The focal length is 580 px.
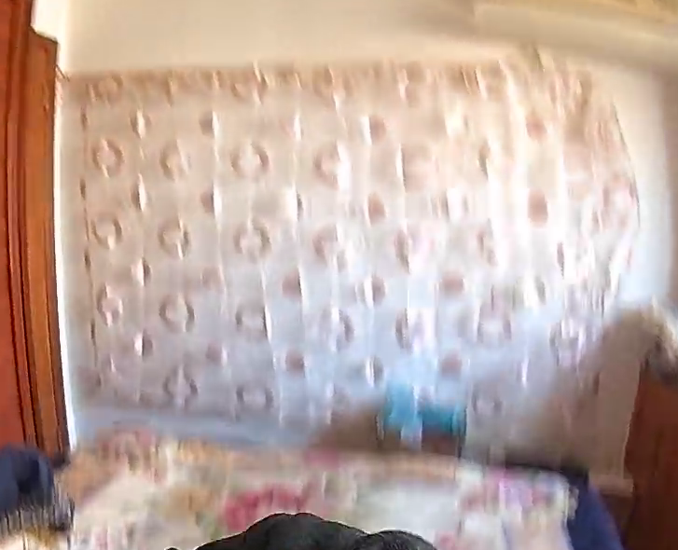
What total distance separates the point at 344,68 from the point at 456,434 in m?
1.42

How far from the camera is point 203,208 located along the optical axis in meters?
2.20

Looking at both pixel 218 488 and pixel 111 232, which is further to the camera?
pixel 111 232

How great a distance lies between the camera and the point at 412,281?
2.15m

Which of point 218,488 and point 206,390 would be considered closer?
point 218,488

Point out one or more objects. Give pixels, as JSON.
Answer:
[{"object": "floral bedspread", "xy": [352, 510]}, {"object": "bed", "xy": [510, 547]}]

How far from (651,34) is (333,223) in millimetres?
1461

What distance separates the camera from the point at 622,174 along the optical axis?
206.1cm

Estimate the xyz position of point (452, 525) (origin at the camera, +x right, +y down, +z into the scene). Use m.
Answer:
(0.291, 0.599, 1.339)

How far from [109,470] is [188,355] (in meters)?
0.74

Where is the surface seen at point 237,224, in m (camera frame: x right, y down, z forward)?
(-0.373, -0.197, 2.193)

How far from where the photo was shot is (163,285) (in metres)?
2.23

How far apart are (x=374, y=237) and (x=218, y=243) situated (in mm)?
578

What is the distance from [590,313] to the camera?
2083mm

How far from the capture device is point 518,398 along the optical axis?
2.11 metres

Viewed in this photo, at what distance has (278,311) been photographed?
7.210ft

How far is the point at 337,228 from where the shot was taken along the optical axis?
2167mm
